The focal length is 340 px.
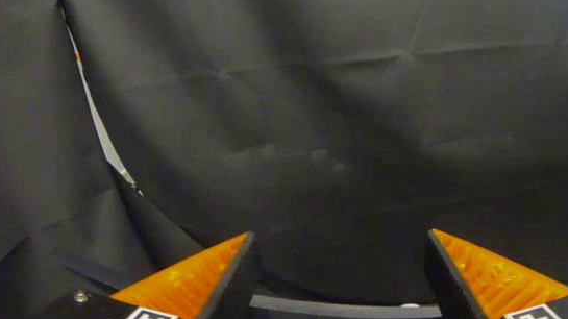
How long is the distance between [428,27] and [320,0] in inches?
7.32

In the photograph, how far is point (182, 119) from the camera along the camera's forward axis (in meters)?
0.568

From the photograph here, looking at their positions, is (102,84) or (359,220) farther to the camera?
(359,220)

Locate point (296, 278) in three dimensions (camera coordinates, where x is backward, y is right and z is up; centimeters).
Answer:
(-84.2, 1.9, -35.8)

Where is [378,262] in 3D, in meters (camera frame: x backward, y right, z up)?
(-0.792, 0.220, -0.300)

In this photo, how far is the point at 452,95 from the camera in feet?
1.758

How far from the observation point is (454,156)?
603 mm

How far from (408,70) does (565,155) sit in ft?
1.413

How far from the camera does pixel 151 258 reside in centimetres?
65.5

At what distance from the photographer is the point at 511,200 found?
0.643m

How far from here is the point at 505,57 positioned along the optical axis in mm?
477

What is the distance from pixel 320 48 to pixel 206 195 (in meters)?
0.386

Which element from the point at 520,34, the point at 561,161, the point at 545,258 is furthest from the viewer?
the point at 545,258

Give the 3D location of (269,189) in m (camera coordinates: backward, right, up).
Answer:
(-0.665, -0.030, -0.067)

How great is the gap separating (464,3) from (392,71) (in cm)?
18.4

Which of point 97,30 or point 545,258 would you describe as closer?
point 97,30

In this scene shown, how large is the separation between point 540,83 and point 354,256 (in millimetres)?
600

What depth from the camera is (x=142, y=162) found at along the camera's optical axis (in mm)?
616

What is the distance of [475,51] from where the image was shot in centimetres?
48.4

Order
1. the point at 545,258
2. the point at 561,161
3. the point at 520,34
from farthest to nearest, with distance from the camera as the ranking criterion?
the point at 545,258, the point at 561,161, the point at 520,34

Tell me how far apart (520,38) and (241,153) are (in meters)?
0.559

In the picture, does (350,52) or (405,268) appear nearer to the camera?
(350,52)

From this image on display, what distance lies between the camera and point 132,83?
20.40 inches
